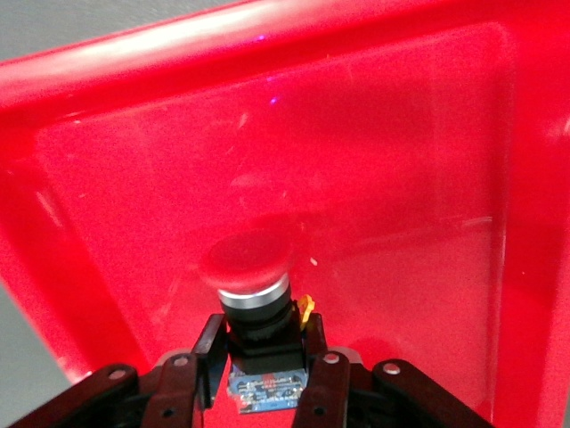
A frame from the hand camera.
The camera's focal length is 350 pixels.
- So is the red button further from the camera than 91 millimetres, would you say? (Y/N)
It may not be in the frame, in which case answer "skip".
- Y
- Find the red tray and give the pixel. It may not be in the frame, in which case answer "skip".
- (400, 179)
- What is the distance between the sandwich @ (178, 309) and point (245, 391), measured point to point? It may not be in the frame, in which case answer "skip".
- skip
